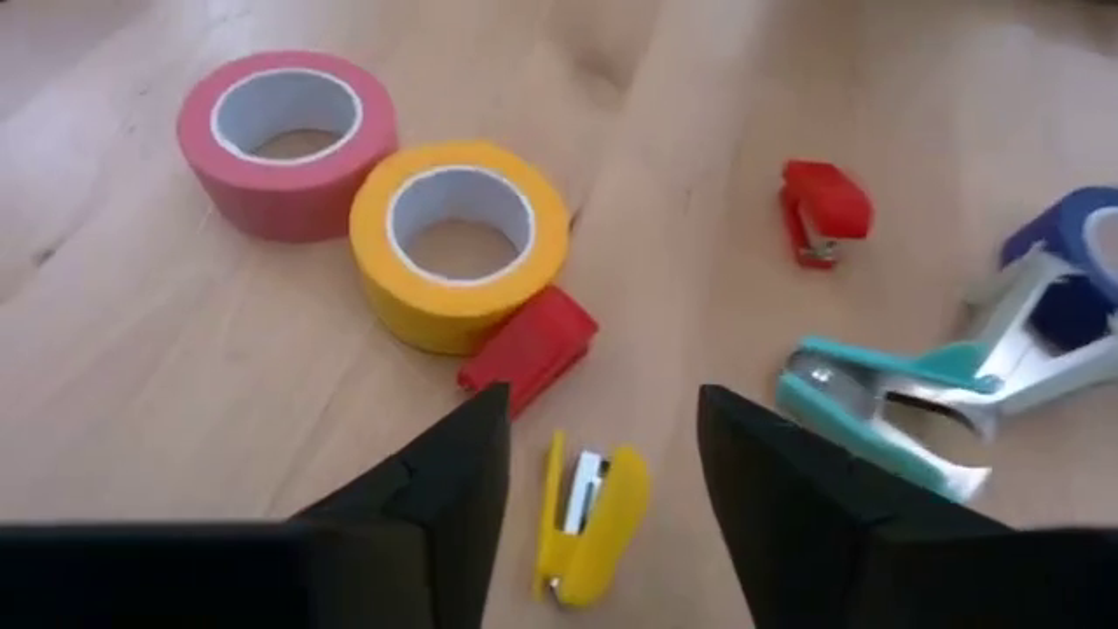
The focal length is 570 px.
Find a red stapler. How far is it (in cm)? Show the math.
Position in the image: (530, 350)
Edges: (502, 327), (555, 380)
Span in pixels = √((555 - 502)² + (380 - 327)²) = 75 px
Physical span ≈ 2.0 cm
Distance = focal length × physical span / span in pixels = 570 × 2.0 / 75 = 15.2 cm
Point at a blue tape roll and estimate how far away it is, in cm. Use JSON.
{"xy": [1078, 285], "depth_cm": 18.1}
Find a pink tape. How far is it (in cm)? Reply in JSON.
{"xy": [287, 142], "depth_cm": 19.4}
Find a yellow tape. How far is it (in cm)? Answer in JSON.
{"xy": [458, 236], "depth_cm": 18.6}
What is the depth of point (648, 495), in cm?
14.1
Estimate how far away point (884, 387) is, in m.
0.162
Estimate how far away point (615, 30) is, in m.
0.251
